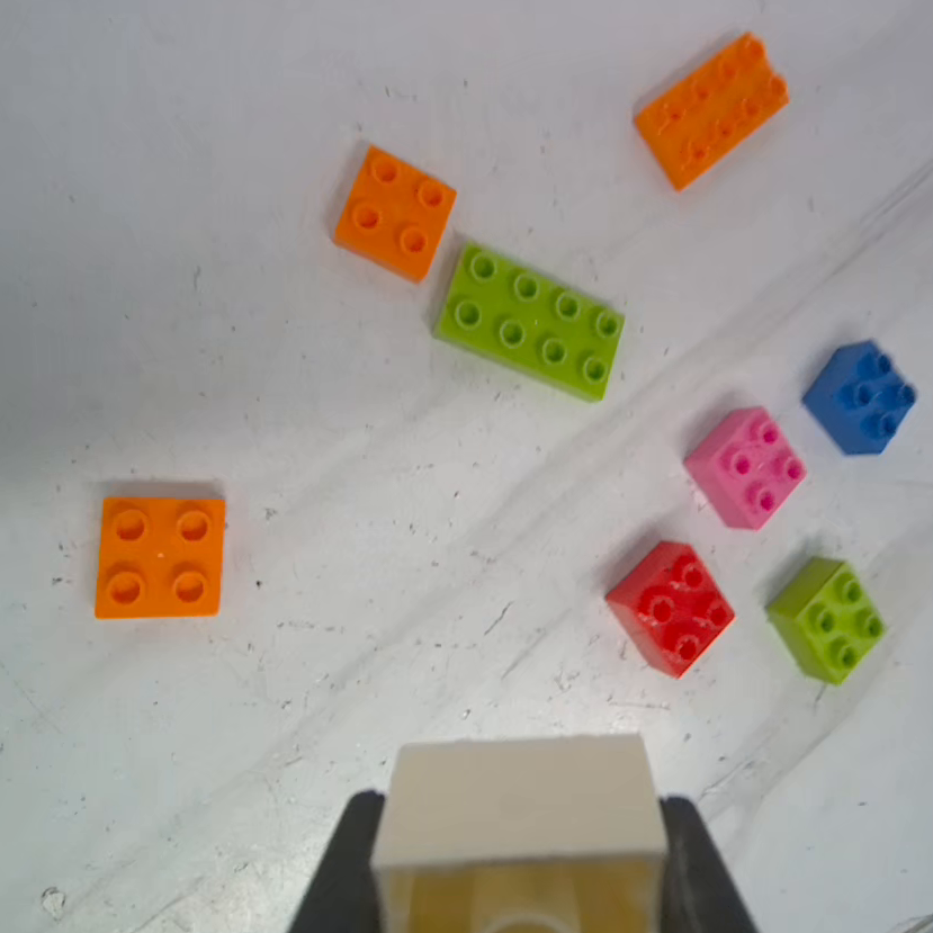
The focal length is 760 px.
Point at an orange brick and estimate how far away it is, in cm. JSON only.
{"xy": [698, 122], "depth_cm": 28.8}
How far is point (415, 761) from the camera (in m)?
0.096
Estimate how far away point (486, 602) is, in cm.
25.5
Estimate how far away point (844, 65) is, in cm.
32.8
